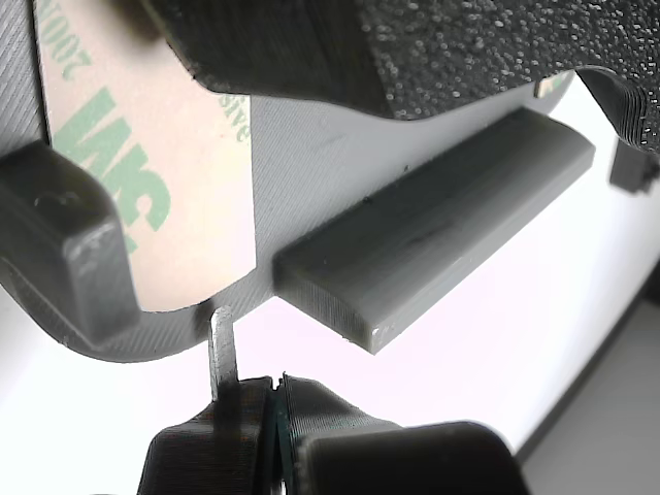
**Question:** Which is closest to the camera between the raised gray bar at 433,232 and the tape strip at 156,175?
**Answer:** the tape strip

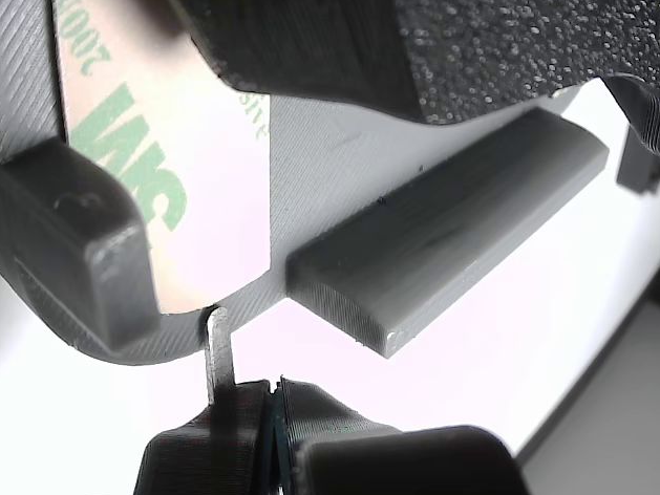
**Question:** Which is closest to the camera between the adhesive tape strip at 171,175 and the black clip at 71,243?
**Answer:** the black clip

